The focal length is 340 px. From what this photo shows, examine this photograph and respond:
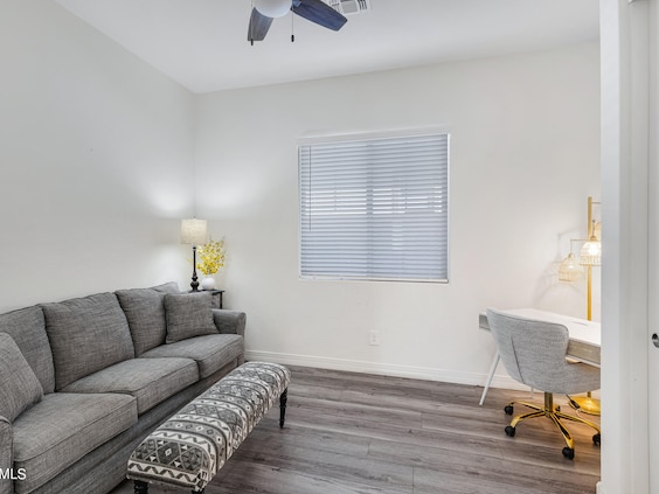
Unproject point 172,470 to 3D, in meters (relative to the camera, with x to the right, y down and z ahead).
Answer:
(-0.67, 0.94, 1.43)

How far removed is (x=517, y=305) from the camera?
10.4 ft

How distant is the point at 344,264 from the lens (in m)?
3.63

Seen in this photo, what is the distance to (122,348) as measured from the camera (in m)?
2.43

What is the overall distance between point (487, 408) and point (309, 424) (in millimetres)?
1434

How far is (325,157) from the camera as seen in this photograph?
3657 mm

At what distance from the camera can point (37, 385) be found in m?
1.76

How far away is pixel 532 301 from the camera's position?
315 centimetres

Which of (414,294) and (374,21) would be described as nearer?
(374,21)

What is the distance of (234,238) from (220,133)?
1209 millimetres

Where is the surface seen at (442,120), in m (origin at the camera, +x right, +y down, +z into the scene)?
(1.06, -1.20, 3.30)

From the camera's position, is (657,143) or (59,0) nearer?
(657,143)

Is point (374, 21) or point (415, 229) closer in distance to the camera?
point (374, 21)

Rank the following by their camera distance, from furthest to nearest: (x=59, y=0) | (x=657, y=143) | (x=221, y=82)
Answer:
(x=221, y=82), (x=59, y=0), (x=657, y=143)

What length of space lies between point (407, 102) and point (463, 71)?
0.55 metres

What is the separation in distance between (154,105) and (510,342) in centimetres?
374

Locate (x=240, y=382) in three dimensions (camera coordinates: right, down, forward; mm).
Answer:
(-553, 835, 2103)

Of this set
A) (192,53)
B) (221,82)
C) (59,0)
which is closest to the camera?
(59,0)

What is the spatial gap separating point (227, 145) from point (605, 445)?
3916mm

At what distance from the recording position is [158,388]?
2.09 metres

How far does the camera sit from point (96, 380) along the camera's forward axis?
208 cm

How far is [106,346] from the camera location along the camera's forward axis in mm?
2318

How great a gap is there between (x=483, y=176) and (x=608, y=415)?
209 cm
